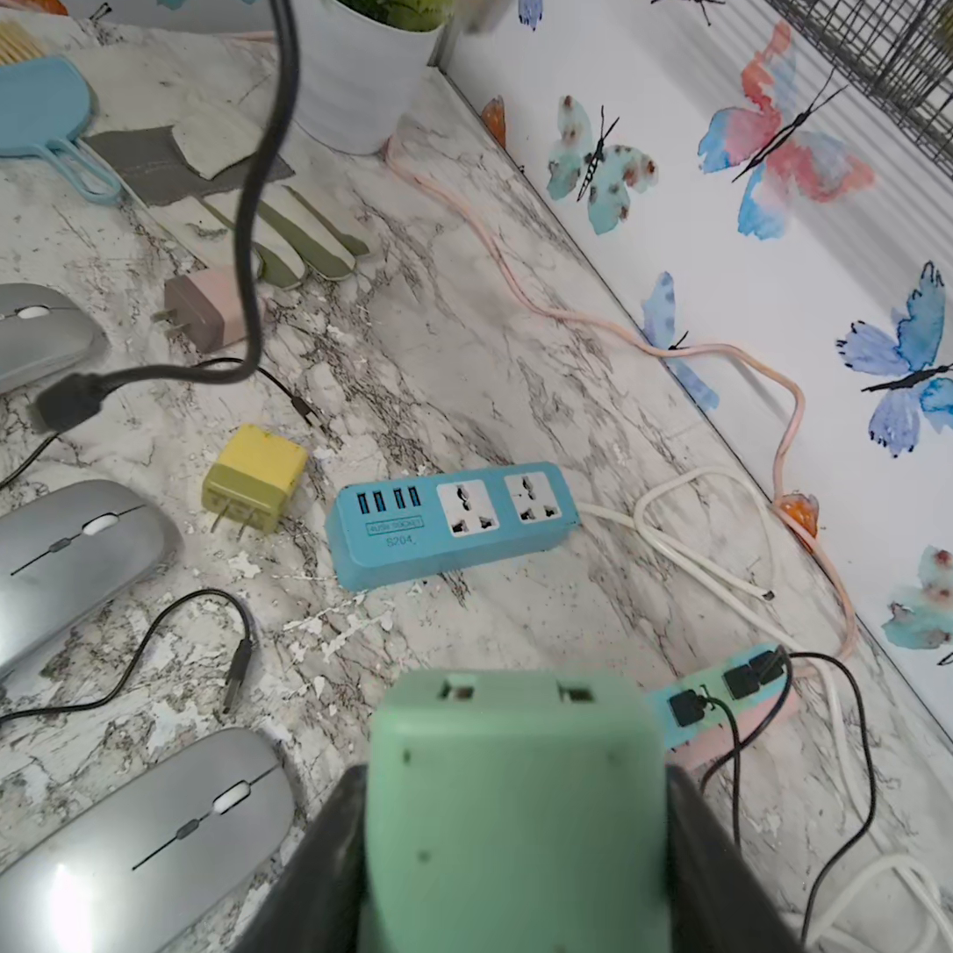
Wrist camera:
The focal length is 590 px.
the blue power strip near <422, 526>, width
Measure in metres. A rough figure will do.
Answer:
0.05 m.
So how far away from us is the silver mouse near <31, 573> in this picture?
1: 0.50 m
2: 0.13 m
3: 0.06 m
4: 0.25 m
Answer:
4
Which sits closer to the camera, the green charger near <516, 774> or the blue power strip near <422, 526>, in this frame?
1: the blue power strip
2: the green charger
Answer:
2
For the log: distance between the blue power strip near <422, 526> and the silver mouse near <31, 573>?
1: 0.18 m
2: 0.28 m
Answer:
1
